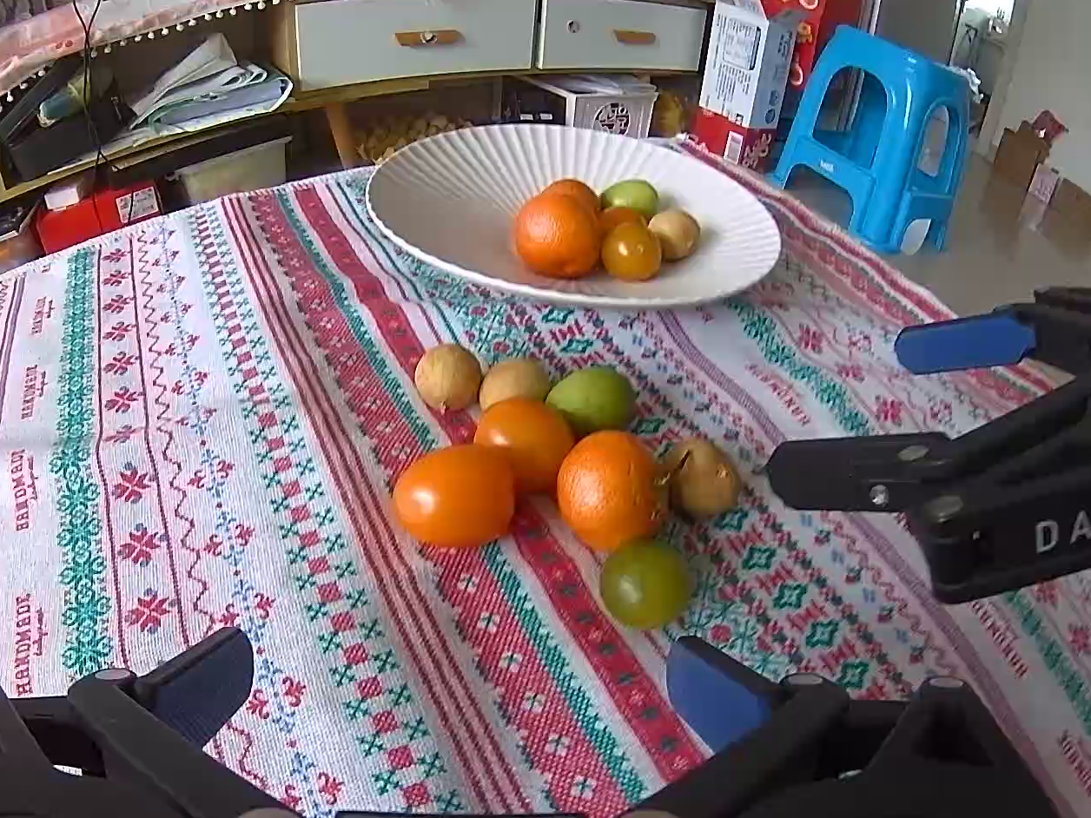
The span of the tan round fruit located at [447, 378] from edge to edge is 2.4 centimeters.
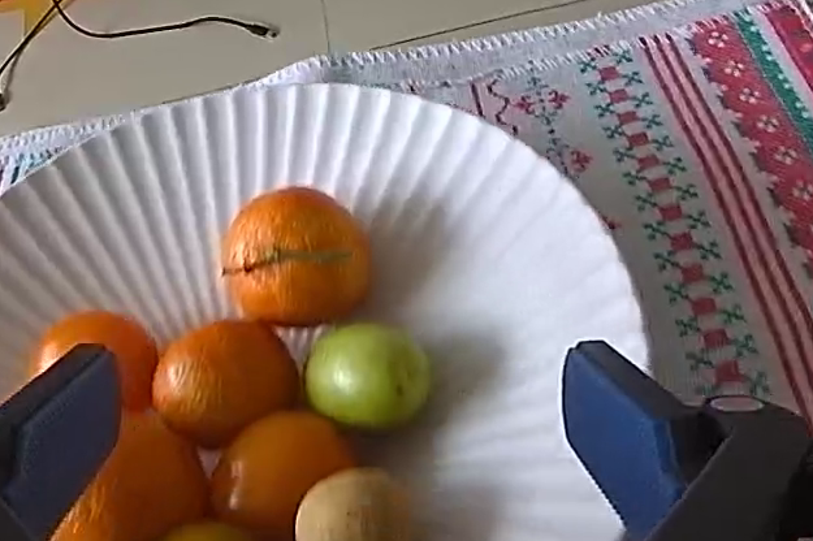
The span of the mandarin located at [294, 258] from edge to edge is 3.8 centimeters.
